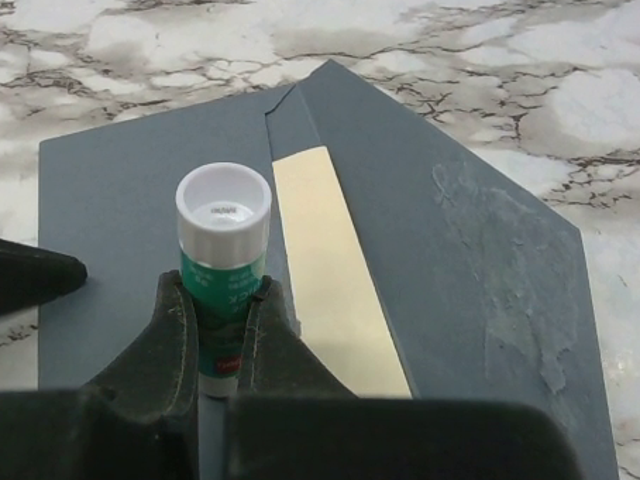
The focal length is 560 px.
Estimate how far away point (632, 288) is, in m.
0.17
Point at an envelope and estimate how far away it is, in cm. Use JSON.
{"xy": [117, 196], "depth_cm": 20.8}
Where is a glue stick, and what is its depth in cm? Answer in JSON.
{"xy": [222, 211], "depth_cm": 10.9}
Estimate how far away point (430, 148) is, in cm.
18.7
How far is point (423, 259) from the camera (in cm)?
17.6
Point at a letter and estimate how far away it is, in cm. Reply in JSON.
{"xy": [333, 268], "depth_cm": 18.3}
